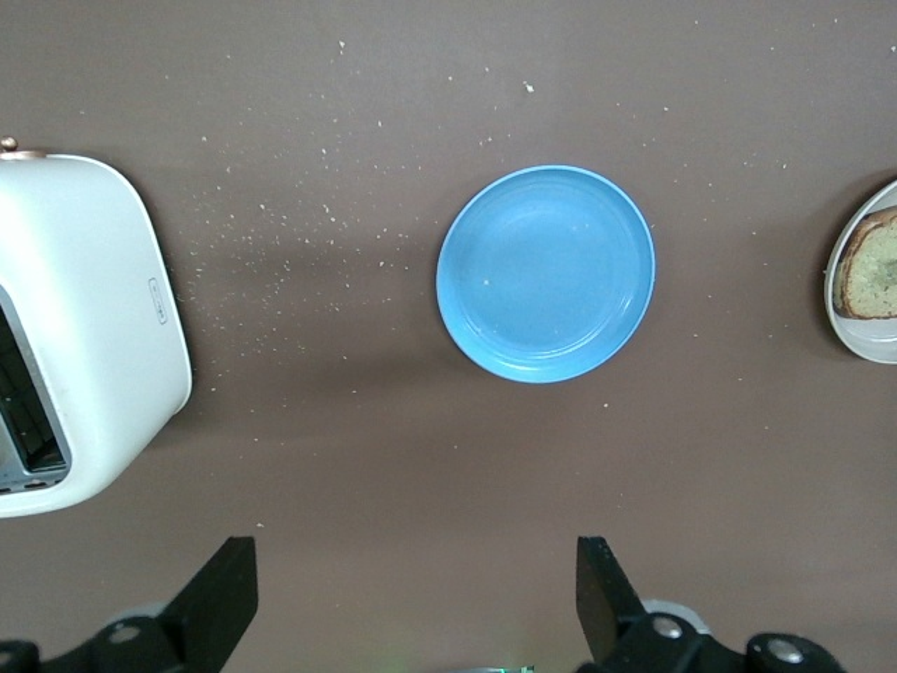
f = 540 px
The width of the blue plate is 19.8 cm.
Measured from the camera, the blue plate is 49.7 cm away.
